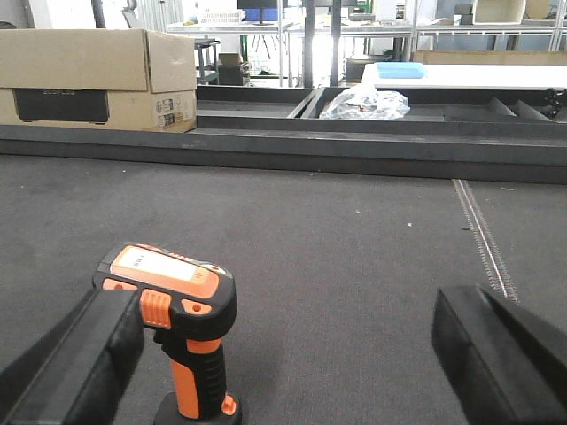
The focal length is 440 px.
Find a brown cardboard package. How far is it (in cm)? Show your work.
Pixel: (89, 79)
Opposite edges: (97, 29), (97, 127)
Apparent span = 127 - 29 = 98 px
True span: about 22.0 cm
Distance = focal length * true span / apparent span = 440 * 22.0 / 98 = 98.8 cm
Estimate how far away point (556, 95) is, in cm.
165.1
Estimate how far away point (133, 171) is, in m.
0.998
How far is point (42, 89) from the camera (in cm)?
104.8
